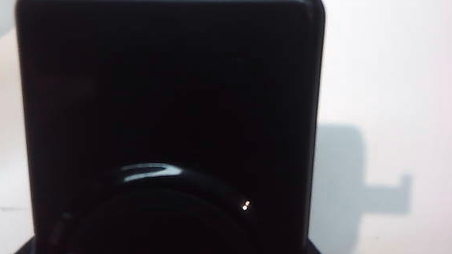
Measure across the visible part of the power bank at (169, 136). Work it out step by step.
Physical size ~ 7.0 cm
Edge pixels: (26, 136), (315, 136)
Size in pixels = 315 - 26 = 289 px
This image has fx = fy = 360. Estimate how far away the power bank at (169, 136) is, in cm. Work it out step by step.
Depth = focal length * physical size / size in pixels = 360 * 7.0 / 289 = 8.7 cm
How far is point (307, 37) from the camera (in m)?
0.082
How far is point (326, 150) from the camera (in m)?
0.190
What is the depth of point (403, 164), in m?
0.187
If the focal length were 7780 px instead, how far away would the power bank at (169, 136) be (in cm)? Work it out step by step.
Depth = focal length * physical size / size in pixels = 7780 * 7.0 / 289 = 188.4 cm
